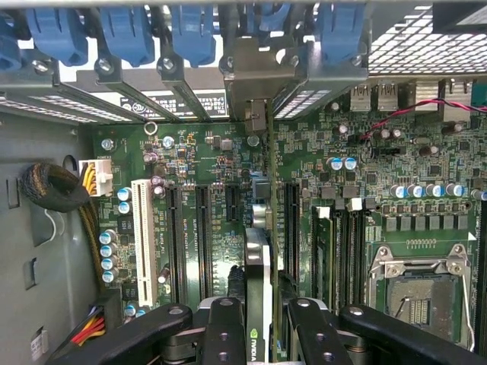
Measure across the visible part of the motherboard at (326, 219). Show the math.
True size ≈ 27.5 cm
Opposite edges: (99, 205), (480, 230)
Apparent size = √((480 - 99)² + (230 - 205)²) = 382 px
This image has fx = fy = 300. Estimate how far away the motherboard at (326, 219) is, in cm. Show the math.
Depth = focal length × true size / apparent size = 300 × 27.5 / 382 = 21.6 cm
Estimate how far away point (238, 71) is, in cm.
9.7
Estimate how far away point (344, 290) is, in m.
0.217
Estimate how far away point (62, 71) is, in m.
0.097
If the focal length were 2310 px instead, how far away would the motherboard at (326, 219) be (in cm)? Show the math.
Depth = focal length × true size / apparent size = 2310 × 27.5 / 382 = 166.3 cm
